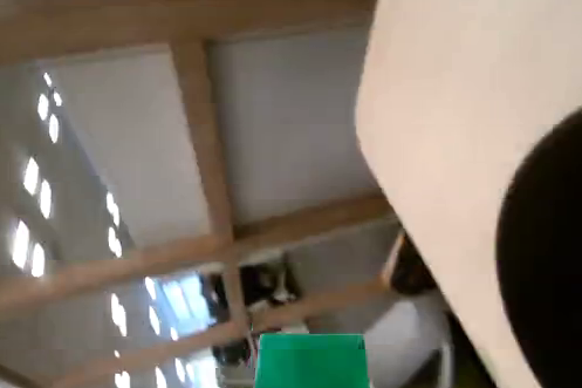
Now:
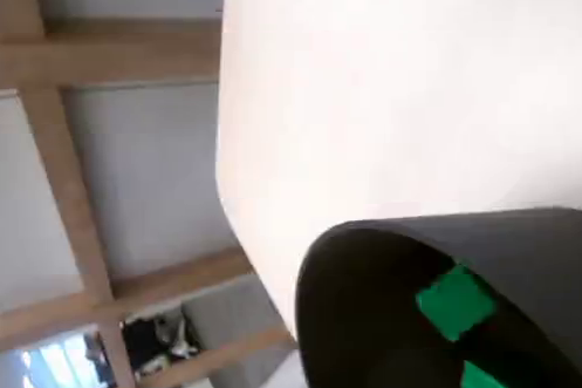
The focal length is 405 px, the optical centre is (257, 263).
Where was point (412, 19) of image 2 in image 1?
out of view
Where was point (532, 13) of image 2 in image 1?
out of view
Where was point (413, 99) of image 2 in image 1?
out of view
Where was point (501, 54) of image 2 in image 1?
out of view
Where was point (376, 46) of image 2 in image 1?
out of view
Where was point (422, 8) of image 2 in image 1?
out of view
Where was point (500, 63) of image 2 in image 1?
out of view
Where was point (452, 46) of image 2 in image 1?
out of view
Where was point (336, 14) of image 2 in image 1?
out of view
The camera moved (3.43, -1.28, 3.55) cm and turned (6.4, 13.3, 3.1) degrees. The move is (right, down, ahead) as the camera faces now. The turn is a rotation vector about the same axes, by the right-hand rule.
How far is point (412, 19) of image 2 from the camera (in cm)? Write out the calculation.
In image 1: out of view, so can't triangulate
Depth ≈ 19.1 cm
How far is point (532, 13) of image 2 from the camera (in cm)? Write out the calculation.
In image 1: out of view, so can't triangulate
Depth ≈ 15.1 cm
